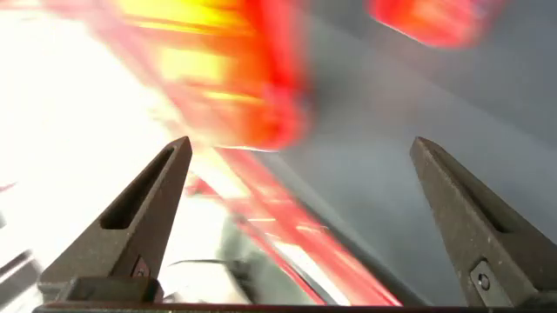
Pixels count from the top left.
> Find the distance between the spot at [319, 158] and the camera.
approximately 20.9 centimetres
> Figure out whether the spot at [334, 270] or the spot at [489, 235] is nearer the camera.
the spot at [489, 235]
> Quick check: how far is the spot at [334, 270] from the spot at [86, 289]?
approximately 14.7 centimetres
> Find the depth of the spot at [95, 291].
approximately 6.2 centimetres
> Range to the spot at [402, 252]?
approximately 17.4 centimetres
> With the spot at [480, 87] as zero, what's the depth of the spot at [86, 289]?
approximately -16.1 centimetres
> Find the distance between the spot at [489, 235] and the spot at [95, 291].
approximately 9.7 centimetres
